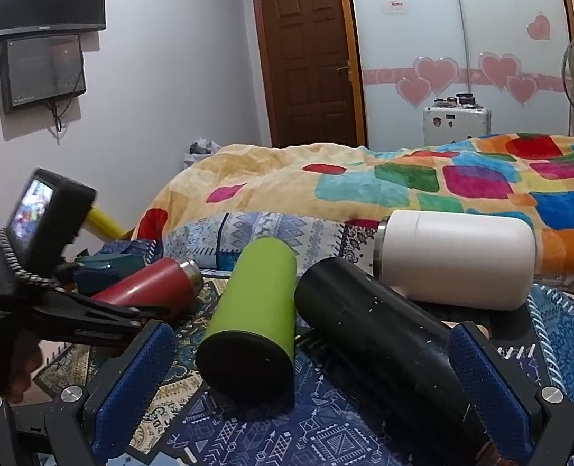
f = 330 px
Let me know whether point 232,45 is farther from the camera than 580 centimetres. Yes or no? No.
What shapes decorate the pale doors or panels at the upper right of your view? They are decorated with pink hearts.
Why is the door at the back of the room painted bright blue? It isn't blue; it's brown.
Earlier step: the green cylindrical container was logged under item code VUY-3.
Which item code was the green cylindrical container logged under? VUY-3
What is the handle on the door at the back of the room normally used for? Opening and closing the door
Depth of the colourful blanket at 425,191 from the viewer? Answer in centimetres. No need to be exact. ~62 centimetres.
